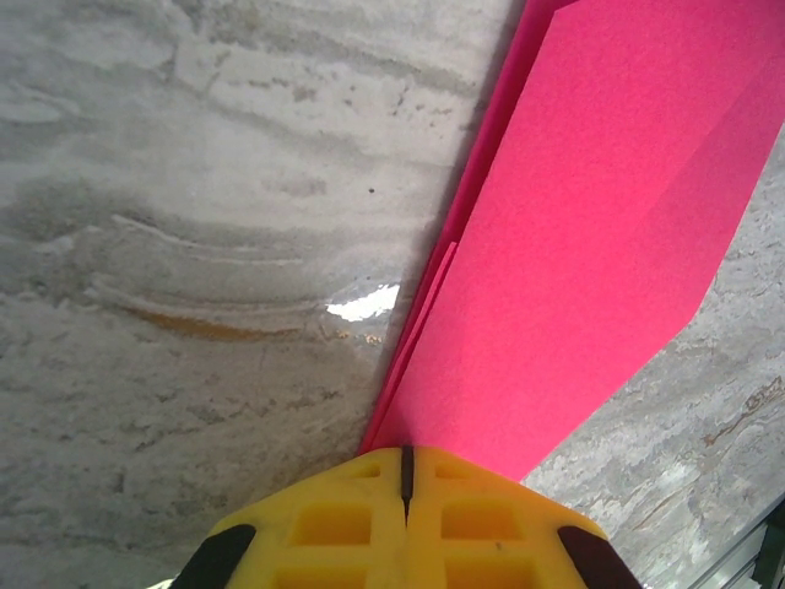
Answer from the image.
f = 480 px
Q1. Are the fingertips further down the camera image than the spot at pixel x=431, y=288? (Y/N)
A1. Y

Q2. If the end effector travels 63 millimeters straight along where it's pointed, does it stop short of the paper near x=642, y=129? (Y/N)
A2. N

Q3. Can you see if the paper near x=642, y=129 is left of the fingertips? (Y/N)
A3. N

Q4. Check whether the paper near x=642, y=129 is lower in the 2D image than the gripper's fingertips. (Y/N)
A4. N

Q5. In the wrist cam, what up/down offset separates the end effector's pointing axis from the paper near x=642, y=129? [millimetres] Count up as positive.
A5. +60

